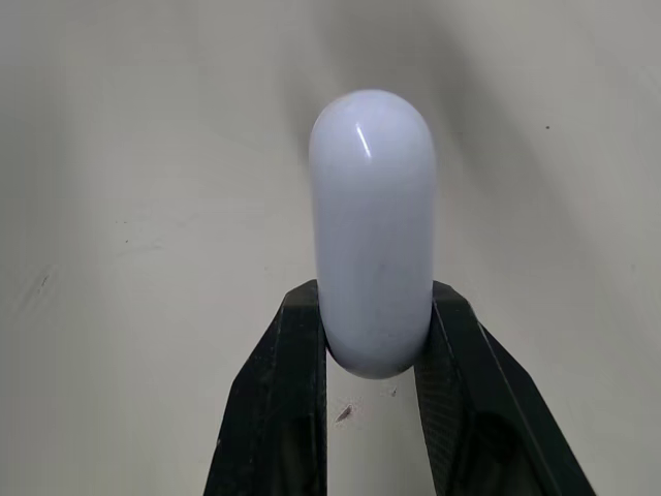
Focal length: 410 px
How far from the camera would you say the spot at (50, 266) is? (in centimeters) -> About 15.7 centimeters.
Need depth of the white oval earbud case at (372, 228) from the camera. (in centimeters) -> 6.5 centimeters, roughly.
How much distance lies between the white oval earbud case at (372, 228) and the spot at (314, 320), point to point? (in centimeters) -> Roughly 2.0 centimeters in a straight line.
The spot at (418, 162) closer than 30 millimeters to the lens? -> nope
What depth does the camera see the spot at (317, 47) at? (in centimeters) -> Roughly 18.8 centimeters.
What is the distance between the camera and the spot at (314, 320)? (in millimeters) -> 71 millimeters.
